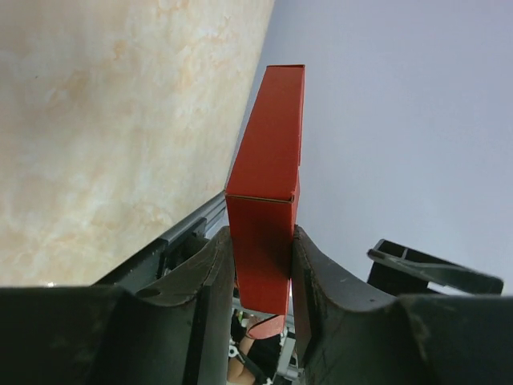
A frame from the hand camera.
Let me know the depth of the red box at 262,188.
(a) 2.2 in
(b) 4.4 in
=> (b) 4.4 in
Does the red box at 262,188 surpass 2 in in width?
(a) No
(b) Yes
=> (a) No
